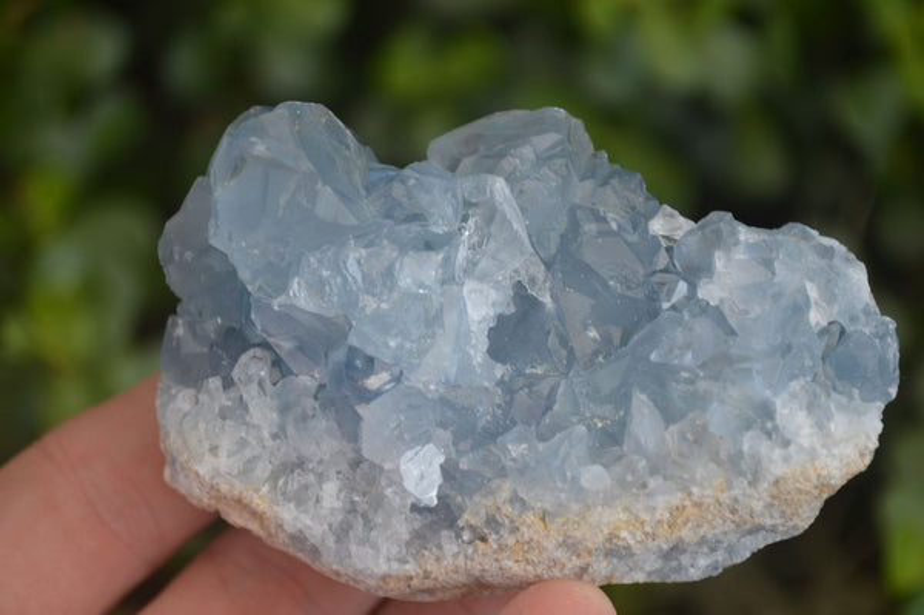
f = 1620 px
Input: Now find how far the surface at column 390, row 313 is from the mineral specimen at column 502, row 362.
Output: 1.8 centimeters
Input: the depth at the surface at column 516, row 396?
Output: 22.1 centimeters
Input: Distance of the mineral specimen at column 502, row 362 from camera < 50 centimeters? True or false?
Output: True
